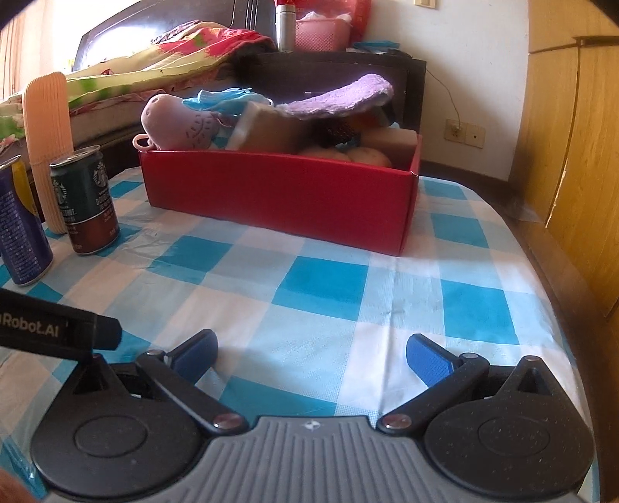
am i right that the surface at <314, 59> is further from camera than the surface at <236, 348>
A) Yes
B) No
A
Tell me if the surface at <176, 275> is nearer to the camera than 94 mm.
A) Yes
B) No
B
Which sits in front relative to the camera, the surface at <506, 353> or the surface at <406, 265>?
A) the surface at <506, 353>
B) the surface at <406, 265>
A
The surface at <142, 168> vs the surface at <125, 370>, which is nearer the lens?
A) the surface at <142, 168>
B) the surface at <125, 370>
B
